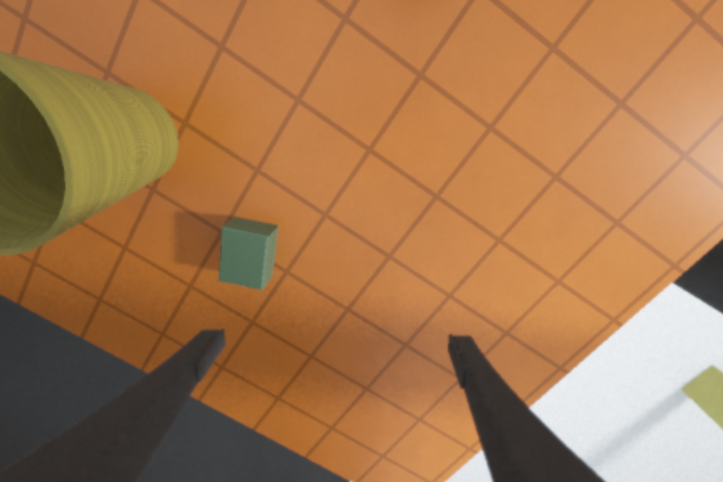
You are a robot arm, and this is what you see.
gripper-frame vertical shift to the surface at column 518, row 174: Up 3 cm
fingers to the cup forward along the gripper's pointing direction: 6 cm
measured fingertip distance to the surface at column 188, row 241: 19 cm
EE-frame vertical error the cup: Up 6 cm
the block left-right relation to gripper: Left
